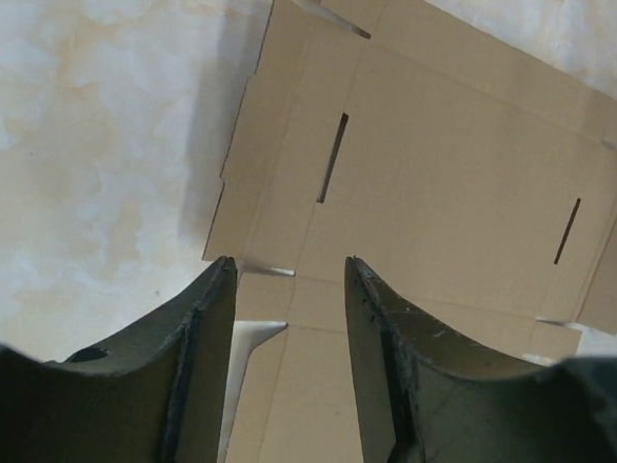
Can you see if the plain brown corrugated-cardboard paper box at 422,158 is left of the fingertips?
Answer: nope
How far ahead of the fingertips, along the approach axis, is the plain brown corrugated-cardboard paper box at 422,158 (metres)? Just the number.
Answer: 0.119
